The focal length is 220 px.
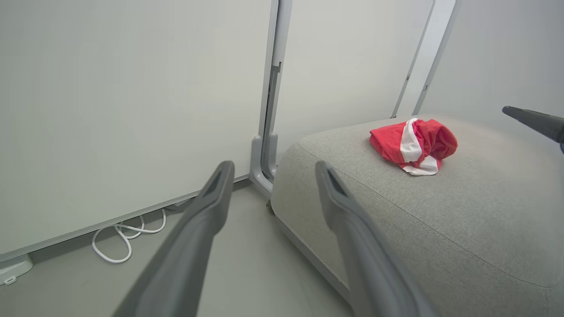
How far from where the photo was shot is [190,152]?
643 mm

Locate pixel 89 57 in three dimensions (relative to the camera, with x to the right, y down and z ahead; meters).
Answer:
(-0.384, -0.189, 0.409)

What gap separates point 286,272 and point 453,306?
1.291 feet

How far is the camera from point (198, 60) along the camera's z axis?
550mm

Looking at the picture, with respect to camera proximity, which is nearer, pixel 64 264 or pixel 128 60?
pixel 128 60

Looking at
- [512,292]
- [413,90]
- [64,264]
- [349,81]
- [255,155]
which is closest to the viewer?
[512,292]

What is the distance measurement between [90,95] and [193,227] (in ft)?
1.782

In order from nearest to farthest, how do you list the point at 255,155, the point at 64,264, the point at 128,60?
the point at 128,60 < the point at 64,264 < the point at 255,155

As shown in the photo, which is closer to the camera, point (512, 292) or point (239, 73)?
point (512, 292)

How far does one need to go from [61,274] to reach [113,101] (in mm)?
446

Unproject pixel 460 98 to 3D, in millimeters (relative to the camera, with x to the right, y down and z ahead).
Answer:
(991, -301, 1166)

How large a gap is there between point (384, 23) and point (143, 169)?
1.149 m

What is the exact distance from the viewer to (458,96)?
3.837ft

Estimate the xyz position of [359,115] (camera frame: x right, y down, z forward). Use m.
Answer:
(0.439, -0.209, 1.220)

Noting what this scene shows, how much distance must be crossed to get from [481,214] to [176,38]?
0.697m

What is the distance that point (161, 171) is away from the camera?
609 mm

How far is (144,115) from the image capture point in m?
0.521

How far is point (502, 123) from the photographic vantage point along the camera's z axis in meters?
1.049

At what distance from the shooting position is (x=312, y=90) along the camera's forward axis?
878 millimetres

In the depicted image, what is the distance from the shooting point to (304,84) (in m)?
0.835

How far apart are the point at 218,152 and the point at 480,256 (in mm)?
663

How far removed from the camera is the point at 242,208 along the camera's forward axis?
78.2cm

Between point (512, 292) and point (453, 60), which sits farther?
point (453, 60)
